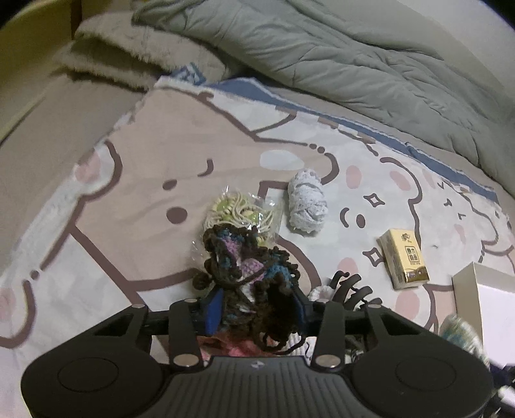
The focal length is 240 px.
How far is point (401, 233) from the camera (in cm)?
27.2
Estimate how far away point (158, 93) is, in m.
0.342
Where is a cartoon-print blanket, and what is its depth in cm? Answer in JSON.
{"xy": [109, 244], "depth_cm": 22.9}
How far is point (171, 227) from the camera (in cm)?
25.8
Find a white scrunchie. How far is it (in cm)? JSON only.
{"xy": [308, 205], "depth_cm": 26.7}
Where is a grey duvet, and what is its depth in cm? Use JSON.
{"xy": [392, 80], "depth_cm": 48.7}
